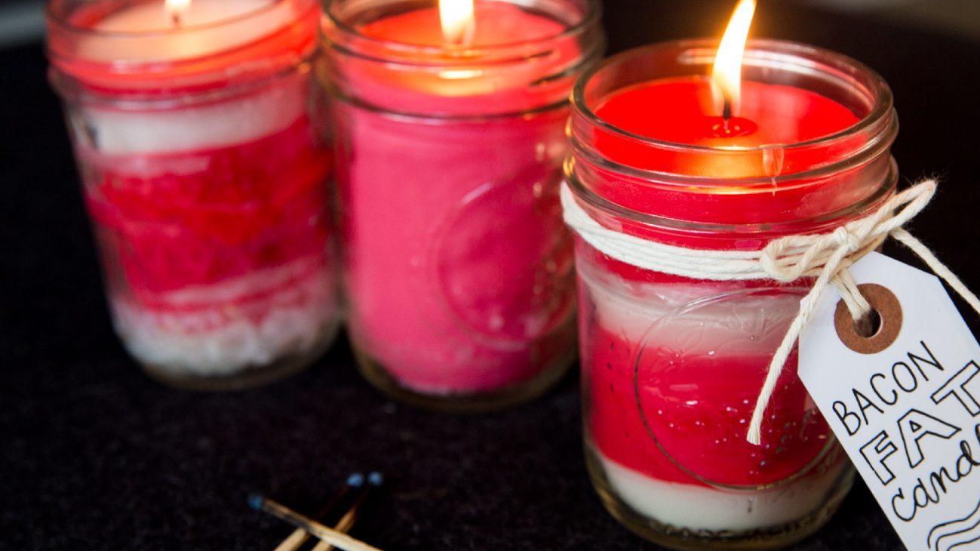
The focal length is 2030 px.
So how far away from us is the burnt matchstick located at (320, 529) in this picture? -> About 0.446 metres.
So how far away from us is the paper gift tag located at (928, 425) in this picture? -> About 0.422 metres.
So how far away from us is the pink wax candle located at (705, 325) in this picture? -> About 0.418 metres.
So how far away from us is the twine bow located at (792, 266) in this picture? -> About 0.404 metres.
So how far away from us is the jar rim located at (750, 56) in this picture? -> About 0.455 metres.
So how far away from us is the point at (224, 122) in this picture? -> About 0.481 metres.
